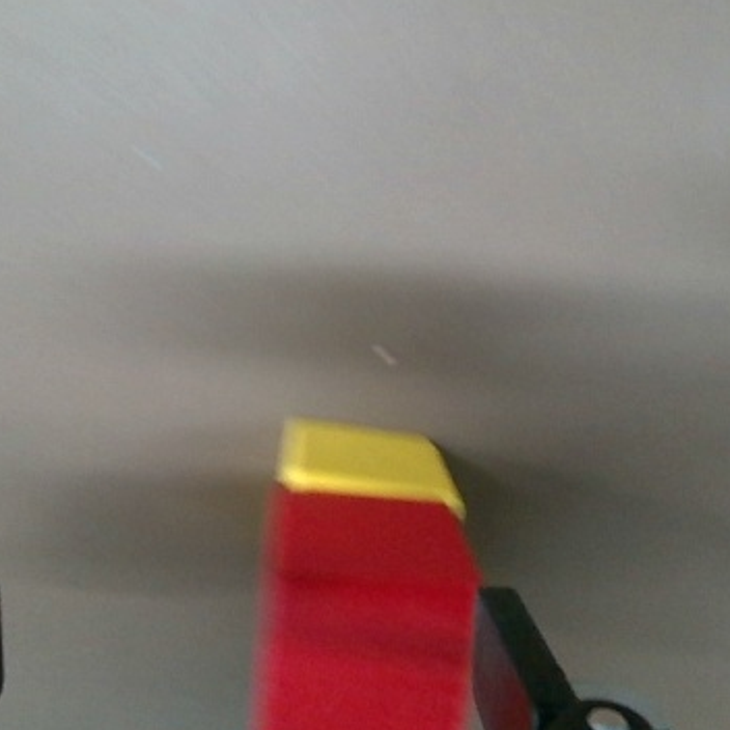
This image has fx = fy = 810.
Query: Where do I need to move, side to side and up and down, to be pointing at the yellow cube in inches? Count right and up as positive.
Result: (0.9, 0.2)
Query: Left or right of the gripper: the red block at (370,592)?
Result: right
Query: What distance along the pointing axis separates the jaws from the yellow cube in inches?
Result: 3.4
